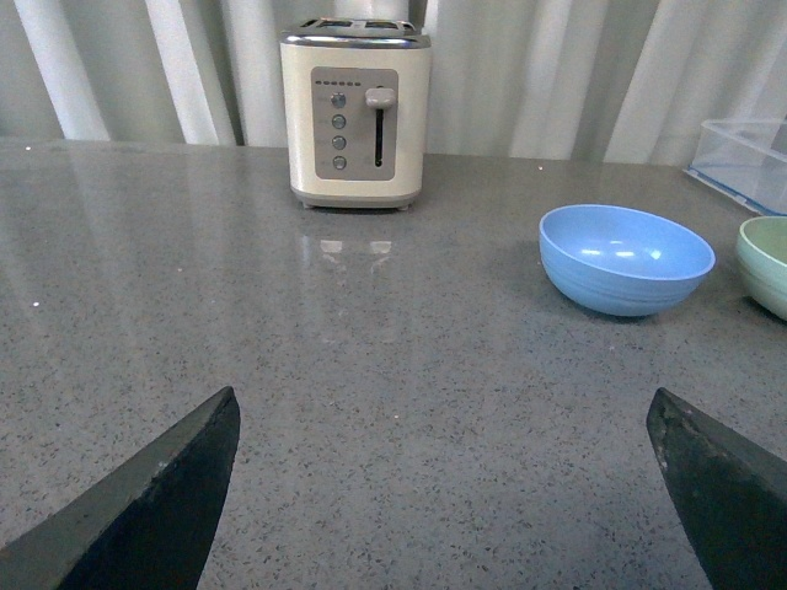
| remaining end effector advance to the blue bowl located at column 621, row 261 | 345 millimetres |
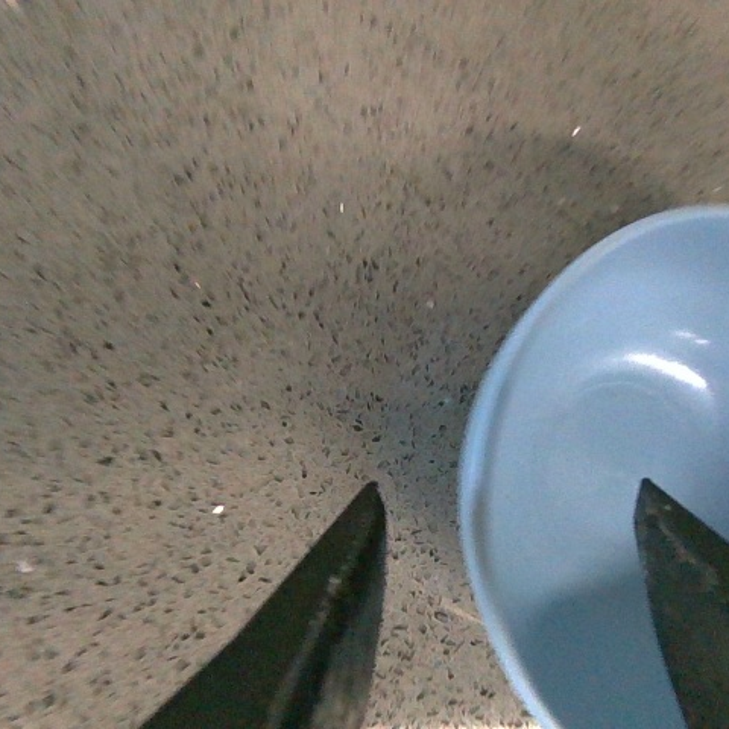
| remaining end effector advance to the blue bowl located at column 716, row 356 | 92 millimetres |
